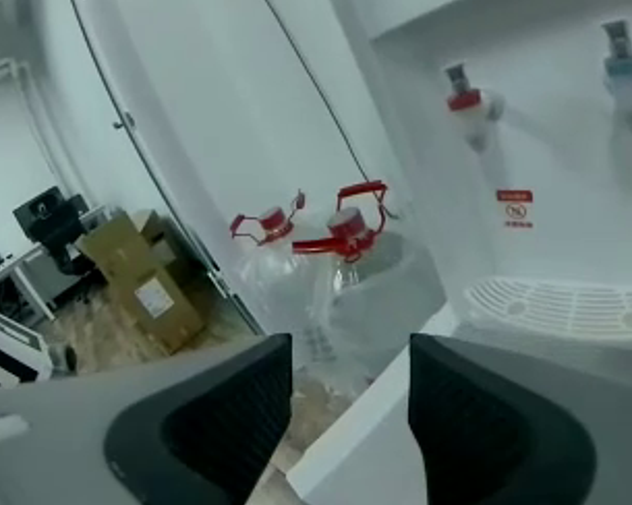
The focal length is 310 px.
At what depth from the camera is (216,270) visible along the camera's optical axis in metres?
0.86

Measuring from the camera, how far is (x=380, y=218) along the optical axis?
53.8 cm

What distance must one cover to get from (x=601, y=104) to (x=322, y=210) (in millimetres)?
671

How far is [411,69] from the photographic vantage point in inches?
8.88

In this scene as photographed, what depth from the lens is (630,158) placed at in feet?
0.52

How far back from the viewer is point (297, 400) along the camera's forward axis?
0.92m

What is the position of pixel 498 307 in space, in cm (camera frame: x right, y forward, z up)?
(18.6, 30.0, -6.4)

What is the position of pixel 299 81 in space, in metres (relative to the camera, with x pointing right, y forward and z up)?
(-0.043, 0.617, 0.368)

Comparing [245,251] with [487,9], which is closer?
[487,9]

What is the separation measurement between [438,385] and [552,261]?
10.05 inches

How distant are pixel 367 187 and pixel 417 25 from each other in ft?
1.23

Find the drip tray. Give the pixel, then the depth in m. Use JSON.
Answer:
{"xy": [579, 307], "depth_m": 0.240}

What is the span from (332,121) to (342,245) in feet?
1.09

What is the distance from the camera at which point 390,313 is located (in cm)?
48.1

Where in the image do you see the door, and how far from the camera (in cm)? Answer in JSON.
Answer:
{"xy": [363, 458], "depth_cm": 32.7}

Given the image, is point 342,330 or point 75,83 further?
point 75,83

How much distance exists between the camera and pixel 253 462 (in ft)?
0.30

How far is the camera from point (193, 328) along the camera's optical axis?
149.4 centimetres

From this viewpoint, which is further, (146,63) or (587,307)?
(146,63)
